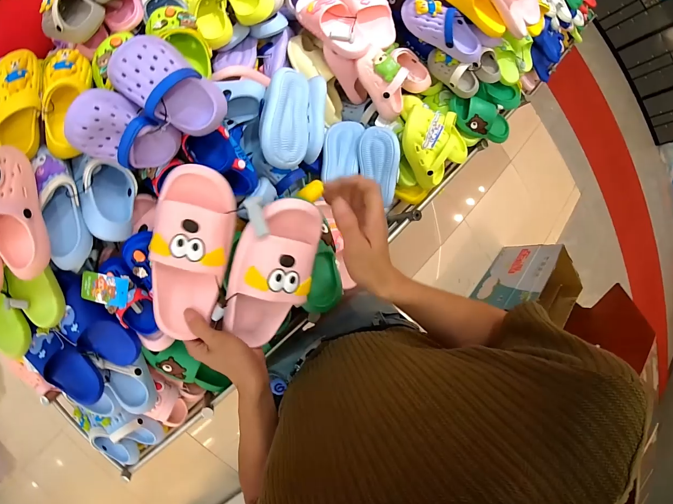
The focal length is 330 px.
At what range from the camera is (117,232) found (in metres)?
0.390

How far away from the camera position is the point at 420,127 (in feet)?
1.982

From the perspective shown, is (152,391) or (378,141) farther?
(378,141)

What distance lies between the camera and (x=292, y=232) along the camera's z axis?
15.31 inches

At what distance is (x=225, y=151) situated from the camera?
457 mm

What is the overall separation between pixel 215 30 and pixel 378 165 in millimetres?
424

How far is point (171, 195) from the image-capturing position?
1.131 ft

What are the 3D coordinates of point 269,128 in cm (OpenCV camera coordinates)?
(-10.3, -19.1, 48.5)

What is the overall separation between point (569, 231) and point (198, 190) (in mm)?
2672

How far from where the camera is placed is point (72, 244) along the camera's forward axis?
13.69 inches

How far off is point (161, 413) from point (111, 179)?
1.394 feet

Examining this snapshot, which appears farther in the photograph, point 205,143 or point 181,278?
point 205,143

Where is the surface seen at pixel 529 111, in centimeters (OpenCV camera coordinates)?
(137.3, -96.4, 190.2)

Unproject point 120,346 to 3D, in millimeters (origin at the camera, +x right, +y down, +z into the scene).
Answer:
(-332, 153, 424)

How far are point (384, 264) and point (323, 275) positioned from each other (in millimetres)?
175

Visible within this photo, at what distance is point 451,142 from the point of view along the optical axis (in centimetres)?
66.1

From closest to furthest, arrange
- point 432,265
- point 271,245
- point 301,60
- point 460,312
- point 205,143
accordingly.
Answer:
point 271,245 < point 460,312 < point 205,143 < point 301,60 < point 432,265

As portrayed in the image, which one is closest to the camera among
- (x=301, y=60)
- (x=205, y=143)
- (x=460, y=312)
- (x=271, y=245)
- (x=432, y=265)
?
(x=271, y=245)

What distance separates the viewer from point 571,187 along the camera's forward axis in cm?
217.8

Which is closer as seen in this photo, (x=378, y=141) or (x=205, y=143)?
(x=205, y=143)

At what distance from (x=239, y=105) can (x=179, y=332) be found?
394 mm

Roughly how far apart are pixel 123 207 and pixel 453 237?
73.16 inches

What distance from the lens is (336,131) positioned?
67.3 centimetres
